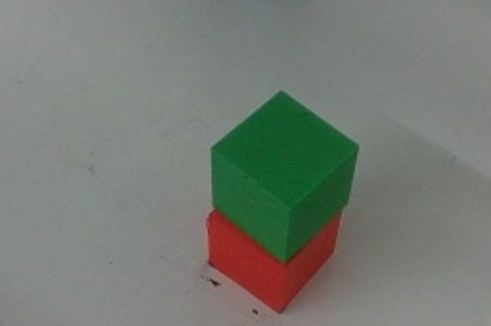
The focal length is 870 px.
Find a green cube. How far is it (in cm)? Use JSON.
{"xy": [284, 160], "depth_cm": 39.6}
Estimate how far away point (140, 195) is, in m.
0.509
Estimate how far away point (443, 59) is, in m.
0.591
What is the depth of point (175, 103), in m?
0.553
